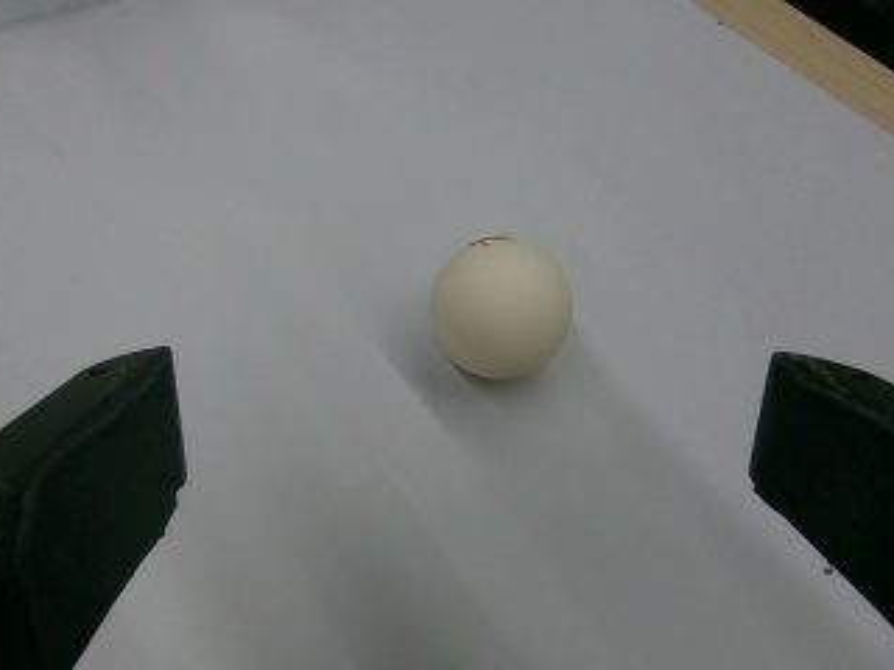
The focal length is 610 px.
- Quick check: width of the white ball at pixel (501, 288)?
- 3.7 cm
